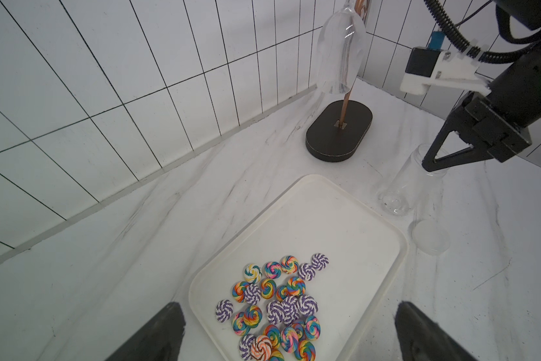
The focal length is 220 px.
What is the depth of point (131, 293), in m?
0.317
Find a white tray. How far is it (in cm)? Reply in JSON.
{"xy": [316, 220], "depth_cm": 39.0}
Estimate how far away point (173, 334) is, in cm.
8.4
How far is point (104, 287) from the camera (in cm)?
32.1
